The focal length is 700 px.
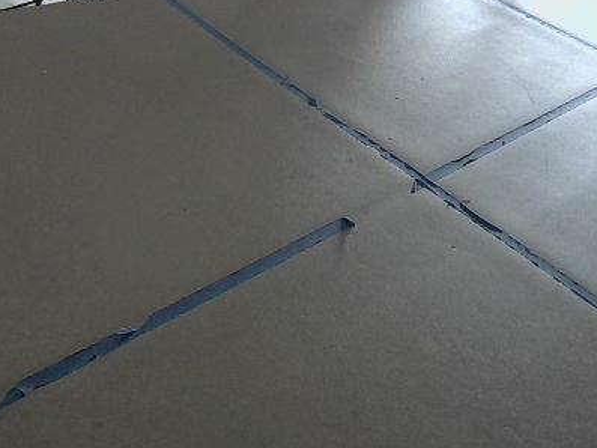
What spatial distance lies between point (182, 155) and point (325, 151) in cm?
11.6

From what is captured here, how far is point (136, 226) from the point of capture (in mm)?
475

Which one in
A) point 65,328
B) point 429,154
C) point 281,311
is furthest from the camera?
point 429,154

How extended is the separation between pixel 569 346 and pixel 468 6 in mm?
548

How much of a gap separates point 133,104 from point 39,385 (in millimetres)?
282

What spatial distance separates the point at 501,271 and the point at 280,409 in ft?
0.662

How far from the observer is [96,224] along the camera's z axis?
47.1cm

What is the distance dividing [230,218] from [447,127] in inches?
9.62

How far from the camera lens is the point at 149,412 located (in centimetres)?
36.9

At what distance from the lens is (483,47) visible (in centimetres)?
78.1

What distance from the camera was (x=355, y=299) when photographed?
45.1 cm

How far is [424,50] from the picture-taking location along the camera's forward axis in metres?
0.751

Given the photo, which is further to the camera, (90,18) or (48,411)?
(90,18)

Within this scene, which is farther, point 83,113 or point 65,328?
point 83,113

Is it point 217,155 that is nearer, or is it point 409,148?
point 217,155

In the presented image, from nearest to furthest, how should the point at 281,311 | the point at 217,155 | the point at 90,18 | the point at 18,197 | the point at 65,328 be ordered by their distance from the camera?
the point at 65,328 → the point at 281,311 → the point at 18,197 → the point at 217,155 → the point at 90,18

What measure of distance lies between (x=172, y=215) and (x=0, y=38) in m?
0.284

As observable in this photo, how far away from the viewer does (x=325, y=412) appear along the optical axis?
0.383m

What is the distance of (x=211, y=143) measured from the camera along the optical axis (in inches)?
22.08

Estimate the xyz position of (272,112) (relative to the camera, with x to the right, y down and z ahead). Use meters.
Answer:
(-0.022, -0.098, 0.610)

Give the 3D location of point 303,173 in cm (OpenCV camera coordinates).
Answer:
(0.4, -3.9, 54.7)

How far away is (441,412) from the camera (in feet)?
1.292

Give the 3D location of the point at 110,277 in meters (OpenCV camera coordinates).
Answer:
(-0.116, 0.033, 0.436)
